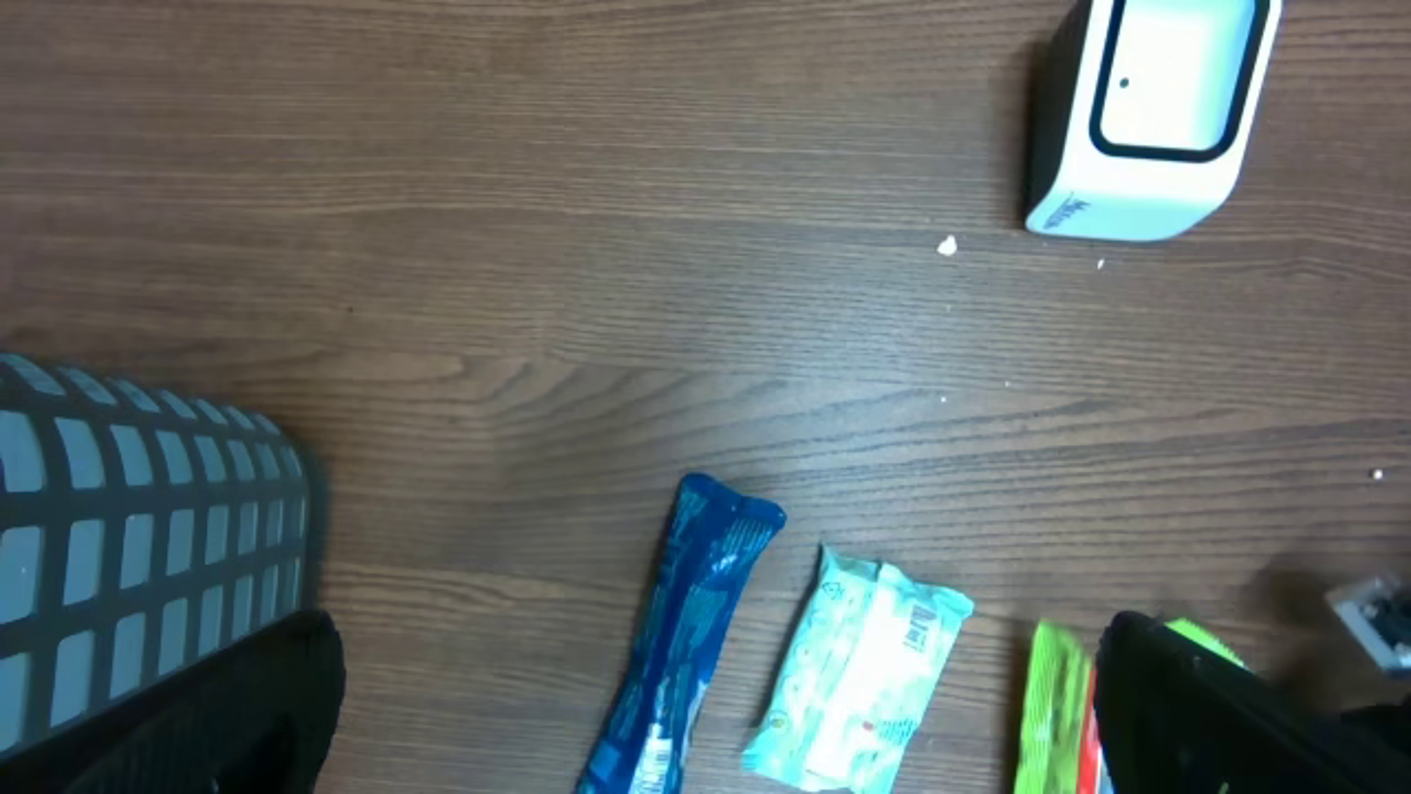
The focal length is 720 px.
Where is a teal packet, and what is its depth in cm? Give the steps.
Location: (878, 627)
Edges: (787, 655), (925, 708)
Size in the image = sqrt((925 - 787)^2 + (708 - 655)^2) = 148 px
True size ≈ 7.5 cm
Depth = focal length * true size / size in the image = 720 * 7.5 / 148 = 36.5 cm
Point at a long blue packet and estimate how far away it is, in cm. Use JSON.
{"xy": [722, 530], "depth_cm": 37.7}
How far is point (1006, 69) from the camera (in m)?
0.422
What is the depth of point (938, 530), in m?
0.407
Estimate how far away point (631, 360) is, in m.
0.416
